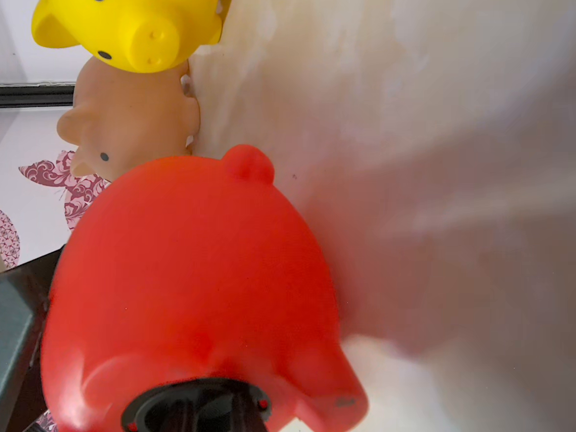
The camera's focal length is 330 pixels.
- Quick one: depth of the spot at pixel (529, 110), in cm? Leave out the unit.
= 7.8
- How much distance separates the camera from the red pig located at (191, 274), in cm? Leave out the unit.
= 8.2
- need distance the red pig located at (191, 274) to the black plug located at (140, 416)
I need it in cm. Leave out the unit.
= 3.7
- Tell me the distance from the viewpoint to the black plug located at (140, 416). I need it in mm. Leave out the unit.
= 76
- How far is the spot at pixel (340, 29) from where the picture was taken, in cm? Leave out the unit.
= 12.0
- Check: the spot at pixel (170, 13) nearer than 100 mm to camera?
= Nope
